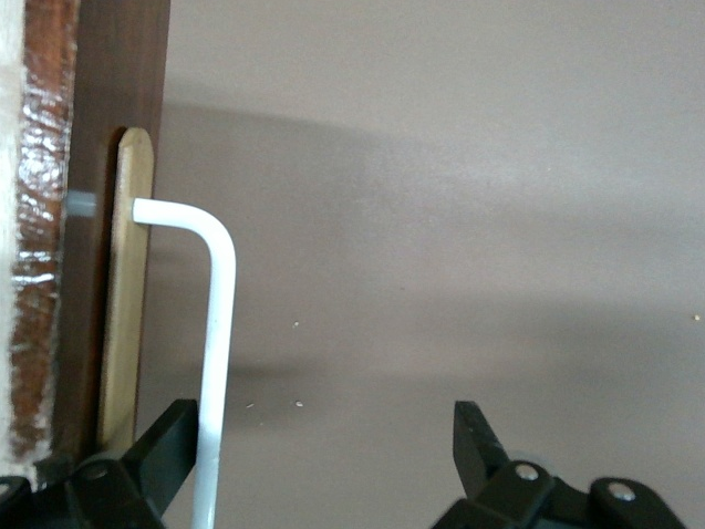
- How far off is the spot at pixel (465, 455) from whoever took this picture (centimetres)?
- 13.6 centimetres
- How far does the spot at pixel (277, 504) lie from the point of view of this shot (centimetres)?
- 28.9 centimetres
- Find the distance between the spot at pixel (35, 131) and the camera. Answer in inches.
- 3.8 inches
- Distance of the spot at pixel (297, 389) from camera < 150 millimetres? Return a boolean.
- false
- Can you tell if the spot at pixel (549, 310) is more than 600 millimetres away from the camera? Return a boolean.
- false
